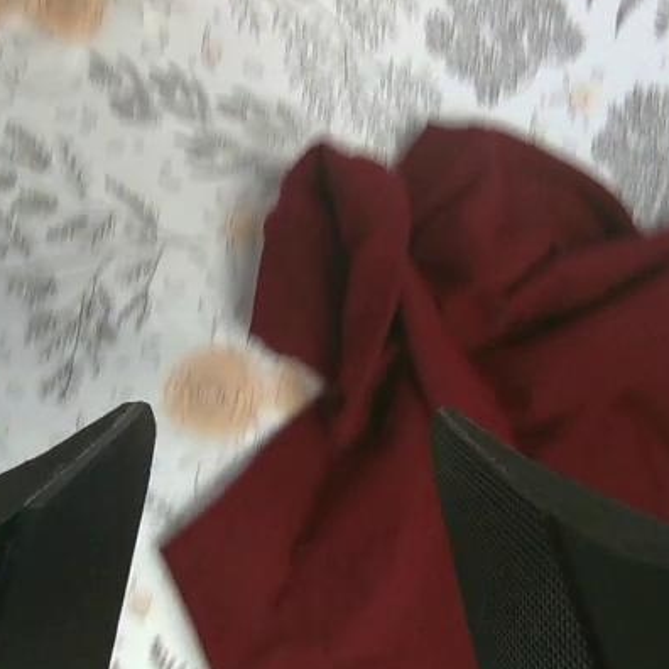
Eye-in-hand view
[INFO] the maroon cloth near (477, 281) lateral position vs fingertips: Right by 3.0 in.
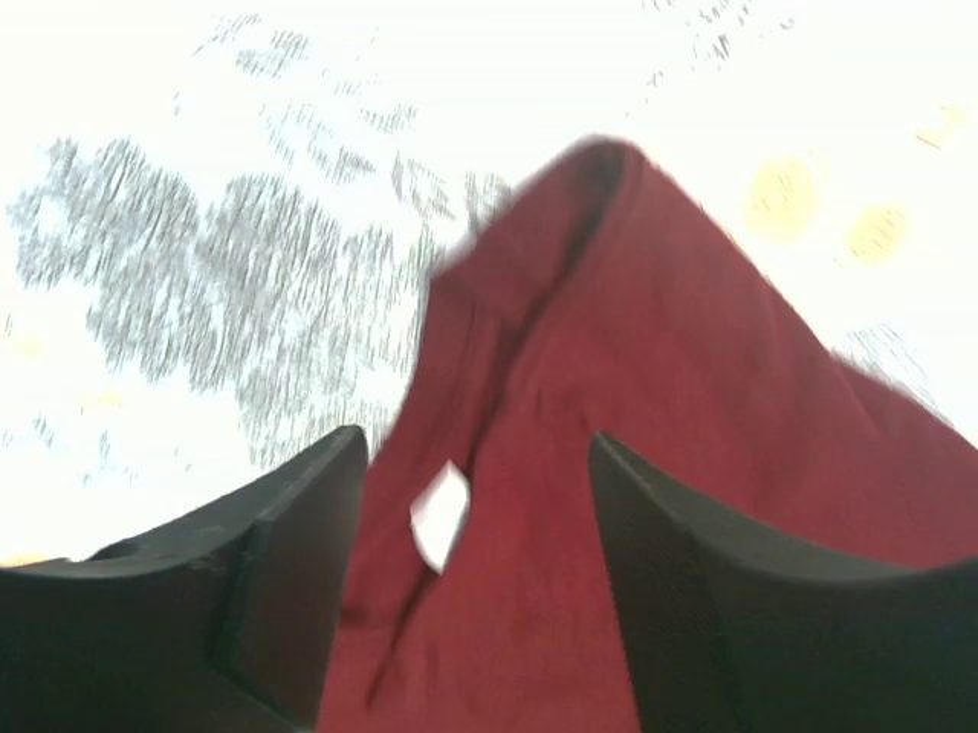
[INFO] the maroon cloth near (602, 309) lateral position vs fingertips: Right by 1.7 in.
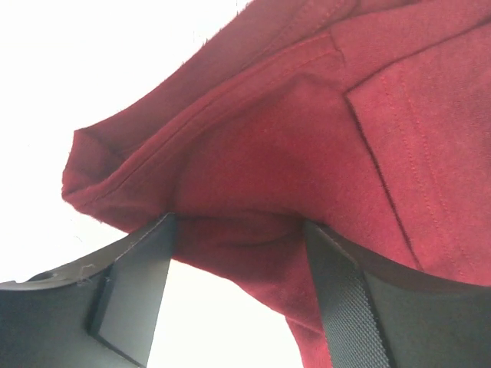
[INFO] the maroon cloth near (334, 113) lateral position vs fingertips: Right by 1.6 in.
